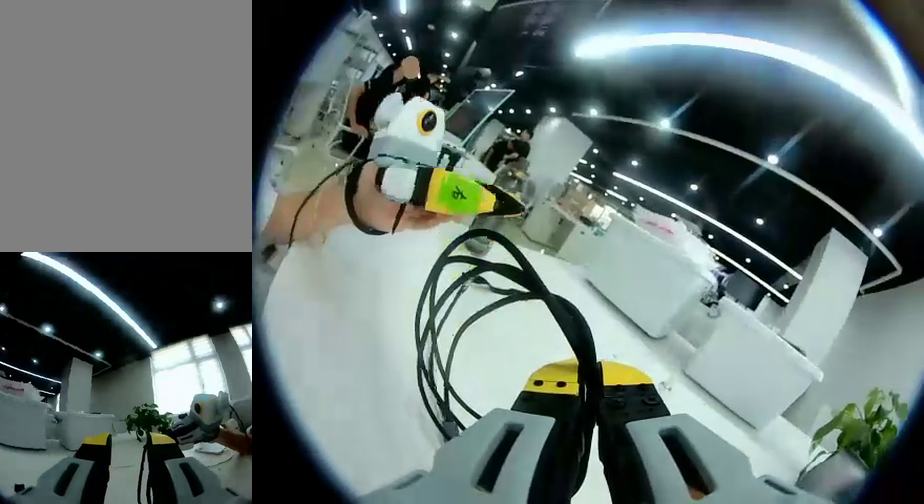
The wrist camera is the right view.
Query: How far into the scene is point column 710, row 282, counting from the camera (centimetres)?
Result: 61.8
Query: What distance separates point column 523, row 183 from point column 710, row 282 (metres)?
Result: 0.595
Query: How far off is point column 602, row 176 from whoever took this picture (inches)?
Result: 209.5
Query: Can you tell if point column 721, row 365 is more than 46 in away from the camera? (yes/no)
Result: No
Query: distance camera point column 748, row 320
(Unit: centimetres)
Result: 44.8
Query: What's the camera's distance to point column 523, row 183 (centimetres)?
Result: 46.6
